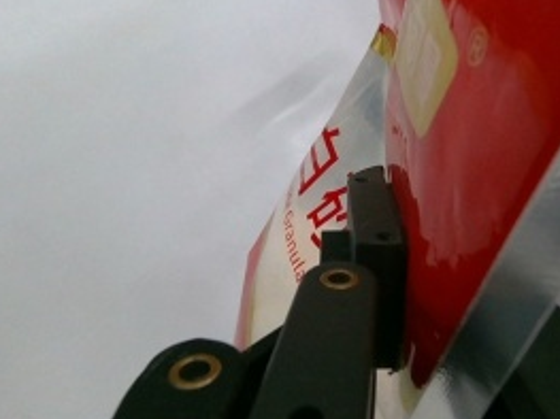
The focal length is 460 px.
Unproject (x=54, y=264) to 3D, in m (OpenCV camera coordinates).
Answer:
(-0.116, 0.029, 0.257)

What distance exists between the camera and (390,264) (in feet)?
0.27

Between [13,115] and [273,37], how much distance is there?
0.607 feet

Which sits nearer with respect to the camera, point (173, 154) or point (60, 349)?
point (60, 349)

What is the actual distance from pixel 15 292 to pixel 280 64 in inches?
8.89

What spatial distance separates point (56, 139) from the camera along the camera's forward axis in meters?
0.28

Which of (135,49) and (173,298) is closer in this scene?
(173,298)

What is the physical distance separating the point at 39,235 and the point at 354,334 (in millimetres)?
240

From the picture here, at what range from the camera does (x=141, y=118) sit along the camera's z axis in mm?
304

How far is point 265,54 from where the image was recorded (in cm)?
35.3

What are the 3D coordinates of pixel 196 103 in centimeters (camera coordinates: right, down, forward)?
(-5.5, -7.2, 32.0)

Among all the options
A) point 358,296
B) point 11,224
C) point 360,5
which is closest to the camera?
point 358,296

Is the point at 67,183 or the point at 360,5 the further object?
the point at 360,5

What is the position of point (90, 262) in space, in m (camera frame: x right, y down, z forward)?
(-0.100, 0.028, 0.261)

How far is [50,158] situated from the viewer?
279mm

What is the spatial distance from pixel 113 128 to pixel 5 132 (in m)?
0.06

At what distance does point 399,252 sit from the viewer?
8.3 cm

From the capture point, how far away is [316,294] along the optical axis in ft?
0.23

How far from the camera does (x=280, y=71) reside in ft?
1.15

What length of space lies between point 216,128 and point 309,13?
146mm

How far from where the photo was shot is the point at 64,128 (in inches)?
11.36

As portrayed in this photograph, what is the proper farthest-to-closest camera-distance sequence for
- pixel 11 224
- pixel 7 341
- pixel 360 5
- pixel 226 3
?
pixel 360 5
pixel 226 3
pixel 11 224
pixel 7 341

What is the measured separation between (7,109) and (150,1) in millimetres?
127
